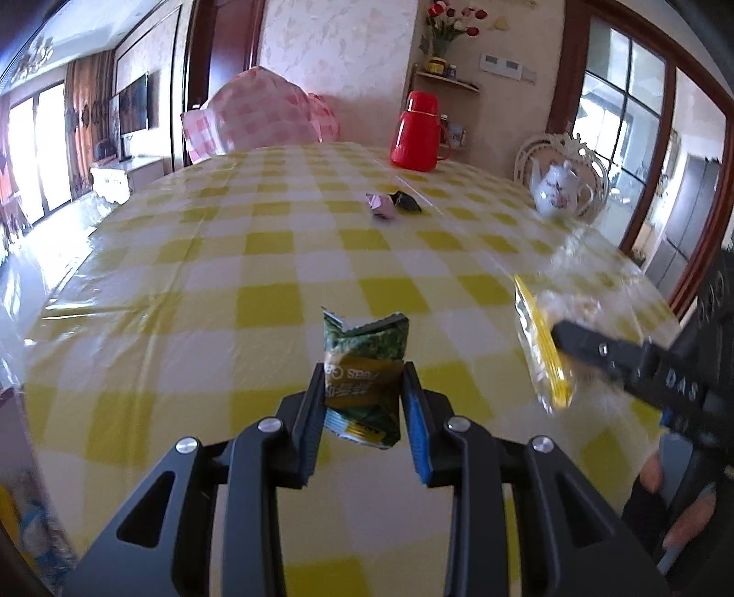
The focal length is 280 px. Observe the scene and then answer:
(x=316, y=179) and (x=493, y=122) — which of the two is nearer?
(x=316, y=179)

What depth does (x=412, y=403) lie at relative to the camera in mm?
94

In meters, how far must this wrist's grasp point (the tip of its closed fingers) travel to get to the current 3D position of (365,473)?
0.061

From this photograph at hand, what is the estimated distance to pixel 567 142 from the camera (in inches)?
40.42

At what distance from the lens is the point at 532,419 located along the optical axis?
0.566 feet

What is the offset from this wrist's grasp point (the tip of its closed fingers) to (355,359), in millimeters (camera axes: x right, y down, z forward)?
(-4, -12, -20)

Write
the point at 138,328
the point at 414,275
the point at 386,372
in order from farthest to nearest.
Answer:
the point at 414,275 → the point at 138,328 → the point at 386,372

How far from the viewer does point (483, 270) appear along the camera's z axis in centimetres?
33.0

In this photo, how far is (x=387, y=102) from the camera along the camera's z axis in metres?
1.133

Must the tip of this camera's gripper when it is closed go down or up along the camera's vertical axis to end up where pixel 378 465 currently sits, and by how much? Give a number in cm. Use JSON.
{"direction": "down", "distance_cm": 5.8}

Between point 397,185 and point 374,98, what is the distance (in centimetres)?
95.2

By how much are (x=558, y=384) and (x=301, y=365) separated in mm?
164

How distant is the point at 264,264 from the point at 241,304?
0.065m

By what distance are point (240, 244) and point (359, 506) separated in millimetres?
292

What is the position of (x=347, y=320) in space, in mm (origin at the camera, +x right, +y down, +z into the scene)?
(-15, 15, 231)

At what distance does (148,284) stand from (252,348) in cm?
15.5

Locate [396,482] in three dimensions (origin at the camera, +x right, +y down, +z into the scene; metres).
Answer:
(0.017, 0.101, 0.134)

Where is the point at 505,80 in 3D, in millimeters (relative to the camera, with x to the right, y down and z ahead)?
(750, -1192, 1029)

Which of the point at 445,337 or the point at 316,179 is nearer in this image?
the point at 445,337

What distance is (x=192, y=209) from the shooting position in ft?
1.232

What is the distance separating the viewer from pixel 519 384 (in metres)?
0.198

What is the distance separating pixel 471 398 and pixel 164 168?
3342 mm

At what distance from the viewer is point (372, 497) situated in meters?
0.127

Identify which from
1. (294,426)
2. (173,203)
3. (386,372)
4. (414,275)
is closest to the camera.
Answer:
(294,426)

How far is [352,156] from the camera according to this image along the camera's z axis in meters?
0.772

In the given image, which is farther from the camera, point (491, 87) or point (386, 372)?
point (491, 87)

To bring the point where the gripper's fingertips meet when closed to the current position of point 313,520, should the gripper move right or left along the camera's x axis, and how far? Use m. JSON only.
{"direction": "left", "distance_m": 0.027}
